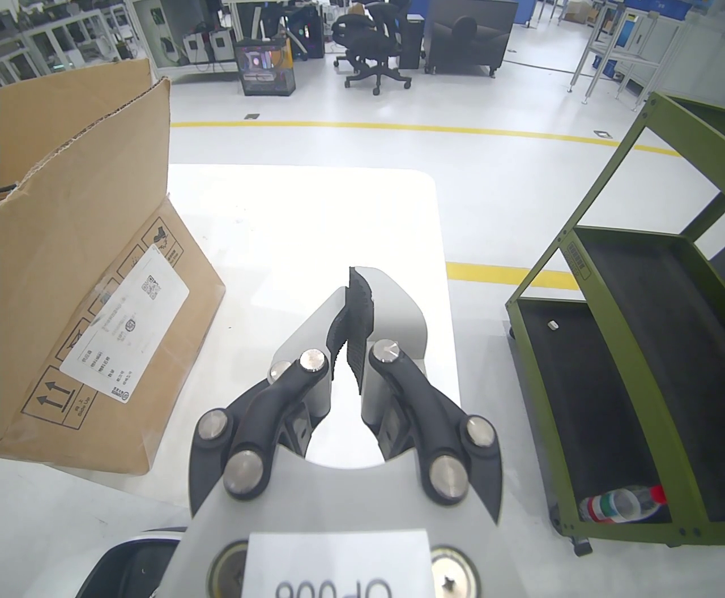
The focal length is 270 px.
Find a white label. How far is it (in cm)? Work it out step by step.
Location: (109, 358)
Edges: (91, 387), (165, 258)
Apparent span = √((165 − 91)² + (387 − 258)²) = 149 px
Physical span ≈ 13.1 cm
Distance from the camera = focal length × physical span / apparent span = 270 × 13.1 / 149 = 23.7 cm
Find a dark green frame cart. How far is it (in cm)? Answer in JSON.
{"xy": [627, 343], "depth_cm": 50.4}
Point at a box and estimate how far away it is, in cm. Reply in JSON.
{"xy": [111, 295], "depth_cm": 22.0}
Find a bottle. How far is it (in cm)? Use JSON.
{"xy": [605, 511], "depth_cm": 51.7}
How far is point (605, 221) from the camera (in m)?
1.354
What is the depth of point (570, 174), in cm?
165.1
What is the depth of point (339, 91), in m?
2.412
